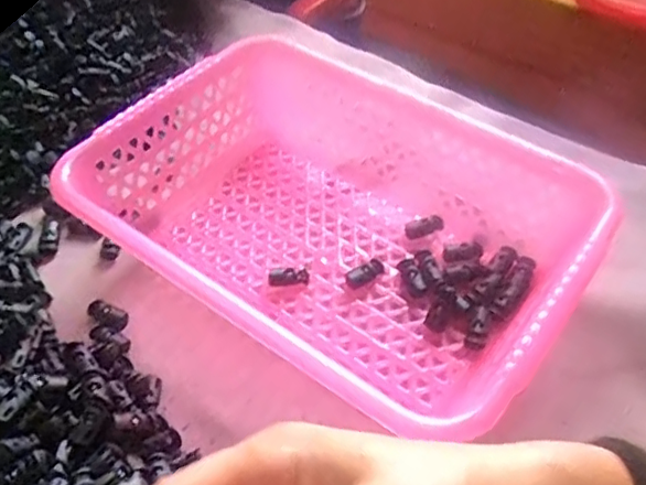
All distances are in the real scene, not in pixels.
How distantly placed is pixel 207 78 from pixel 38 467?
0.29 metres

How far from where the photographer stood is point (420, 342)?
40.8 centimetres

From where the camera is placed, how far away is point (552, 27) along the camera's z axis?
1.20 meters

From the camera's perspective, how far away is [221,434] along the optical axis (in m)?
0.38

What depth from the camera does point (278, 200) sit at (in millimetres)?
497

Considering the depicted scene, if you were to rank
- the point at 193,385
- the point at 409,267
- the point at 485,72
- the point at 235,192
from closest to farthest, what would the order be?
the point at 193,385, the point at 409,267, the point at 235,192, the point at 485,72

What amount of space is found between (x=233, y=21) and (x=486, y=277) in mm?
431

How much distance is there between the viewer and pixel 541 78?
1412 millimetres

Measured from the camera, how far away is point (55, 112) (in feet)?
1.78

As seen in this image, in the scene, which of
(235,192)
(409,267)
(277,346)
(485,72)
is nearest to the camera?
(277,346)

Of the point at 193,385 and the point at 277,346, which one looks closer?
the point at 277,346

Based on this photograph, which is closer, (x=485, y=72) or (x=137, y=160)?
(x=137, y=160)

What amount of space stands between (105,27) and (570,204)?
458 millimetres

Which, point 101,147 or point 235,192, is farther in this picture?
point 235,192

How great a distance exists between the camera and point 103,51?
1.950 feet

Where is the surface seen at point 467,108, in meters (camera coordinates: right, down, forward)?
(0.133, -0.123, 0.592)

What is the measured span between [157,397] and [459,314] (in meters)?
0.19

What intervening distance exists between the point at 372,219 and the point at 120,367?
0.21m

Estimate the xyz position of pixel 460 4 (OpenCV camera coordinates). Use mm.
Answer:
(271, -469, 1274)

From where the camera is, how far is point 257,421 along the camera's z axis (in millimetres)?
378

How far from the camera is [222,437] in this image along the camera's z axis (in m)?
0.37

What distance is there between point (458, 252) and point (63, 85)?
366mm

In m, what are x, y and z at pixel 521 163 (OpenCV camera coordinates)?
(0.131, -0.052, 0.426)
